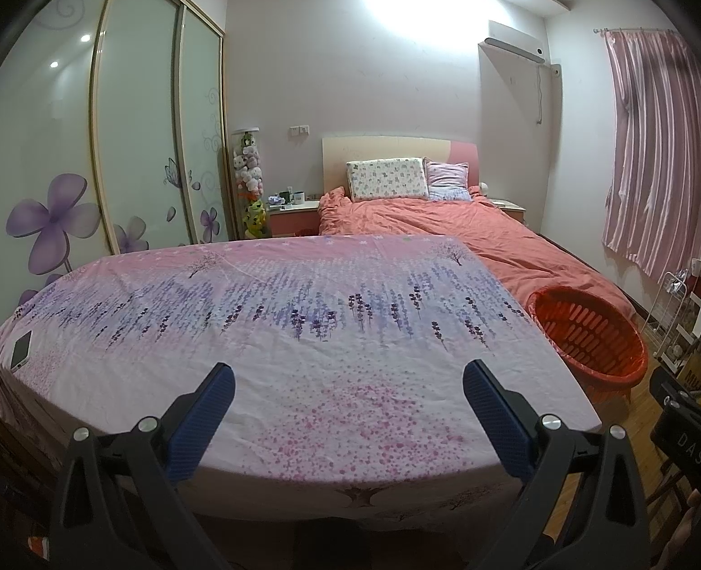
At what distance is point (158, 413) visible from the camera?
0.226m

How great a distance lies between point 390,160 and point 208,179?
150.2cm

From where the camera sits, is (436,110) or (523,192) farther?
(523,192)

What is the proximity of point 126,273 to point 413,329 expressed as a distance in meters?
0.703

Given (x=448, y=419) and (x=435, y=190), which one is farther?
(x=435, y=190)

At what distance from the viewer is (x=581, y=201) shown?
2074 millimetres

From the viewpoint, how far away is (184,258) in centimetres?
61.1

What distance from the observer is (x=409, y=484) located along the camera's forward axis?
183 millimetres

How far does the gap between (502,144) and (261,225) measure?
101.06 inches

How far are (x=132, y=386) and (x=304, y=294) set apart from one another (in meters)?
0.300

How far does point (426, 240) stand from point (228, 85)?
2.461 m

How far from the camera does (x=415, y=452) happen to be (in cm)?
20.6

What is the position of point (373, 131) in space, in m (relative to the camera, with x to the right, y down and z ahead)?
(0.209, -1.382, 2.232)

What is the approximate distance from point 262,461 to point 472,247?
4.628 ft

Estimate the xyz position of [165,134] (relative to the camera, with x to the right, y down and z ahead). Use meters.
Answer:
(-1.105, -0.912, 1.210)

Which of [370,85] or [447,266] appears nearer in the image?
[447,266]

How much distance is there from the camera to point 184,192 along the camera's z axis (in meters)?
1.517

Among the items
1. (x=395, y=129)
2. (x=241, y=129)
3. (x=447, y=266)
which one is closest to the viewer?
(x=447, y=266)

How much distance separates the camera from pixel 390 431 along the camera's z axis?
0.227m

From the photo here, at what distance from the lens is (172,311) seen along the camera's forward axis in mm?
401

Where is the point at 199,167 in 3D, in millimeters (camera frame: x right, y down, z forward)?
(-1096, -858, 1682)

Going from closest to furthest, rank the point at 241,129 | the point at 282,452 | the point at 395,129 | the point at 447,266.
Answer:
1. the point at 282,452
2. the point at 447,266
3. the point at 241,129
4. the point at 395,129

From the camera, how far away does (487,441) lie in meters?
0.204
